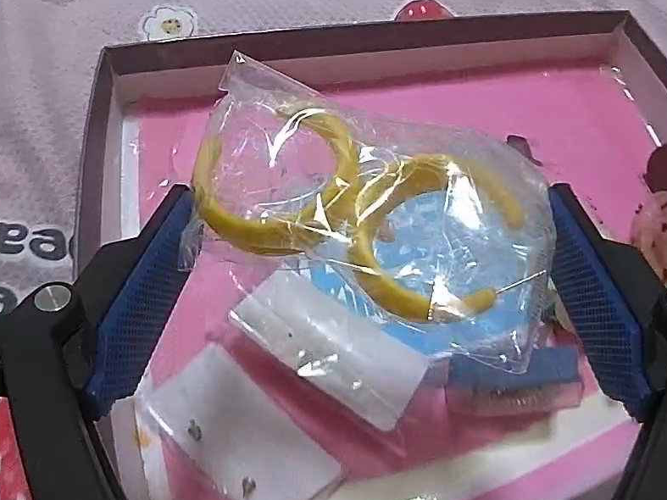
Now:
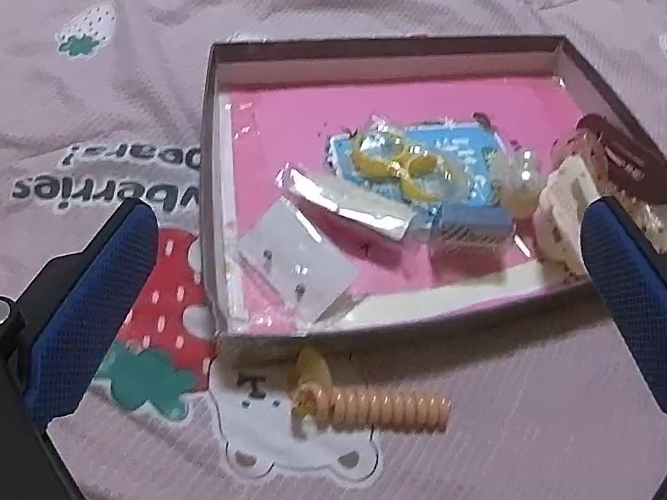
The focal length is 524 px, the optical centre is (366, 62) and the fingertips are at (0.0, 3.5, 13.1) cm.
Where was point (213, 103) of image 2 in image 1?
[103, 148]
